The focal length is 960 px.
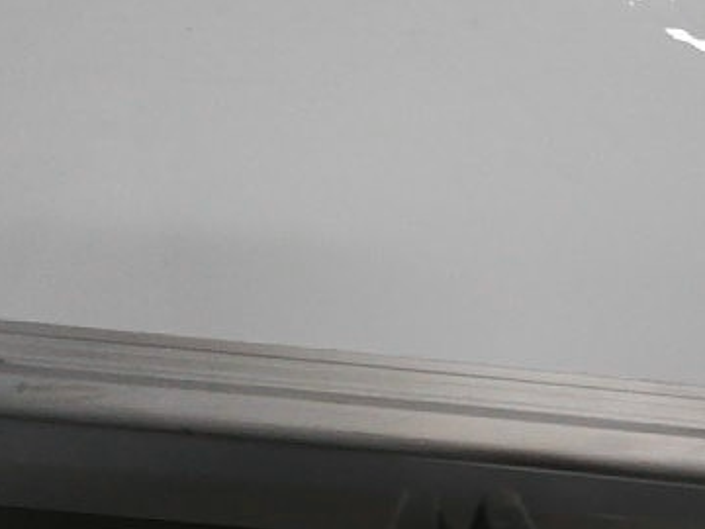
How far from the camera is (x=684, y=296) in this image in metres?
0.20

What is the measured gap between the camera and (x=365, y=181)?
0.22 metres

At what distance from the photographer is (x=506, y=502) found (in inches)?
4.22

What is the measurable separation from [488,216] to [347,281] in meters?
0.03

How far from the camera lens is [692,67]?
0.693ft

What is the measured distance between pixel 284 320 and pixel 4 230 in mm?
64

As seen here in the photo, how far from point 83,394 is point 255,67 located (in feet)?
0.26

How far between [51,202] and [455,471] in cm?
10.6

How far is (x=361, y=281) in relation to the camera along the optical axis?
213 millimetres

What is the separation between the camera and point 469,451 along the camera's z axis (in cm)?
20.4

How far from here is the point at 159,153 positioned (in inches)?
8.70

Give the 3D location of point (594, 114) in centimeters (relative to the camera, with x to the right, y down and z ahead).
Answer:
(5.4, -3.4, 21.2)

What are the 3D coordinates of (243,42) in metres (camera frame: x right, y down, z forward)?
(-0.024, -0.050, 0.222)

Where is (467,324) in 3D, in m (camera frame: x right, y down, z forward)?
(0.025, 0.013, 0.210)

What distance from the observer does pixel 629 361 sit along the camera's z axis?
205 mm

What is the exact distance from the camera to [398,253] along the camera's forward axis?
213 millimetres

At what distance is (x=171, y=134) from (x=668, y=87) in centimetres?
11.1

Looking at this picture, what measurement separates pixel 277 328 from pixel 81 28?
80mm
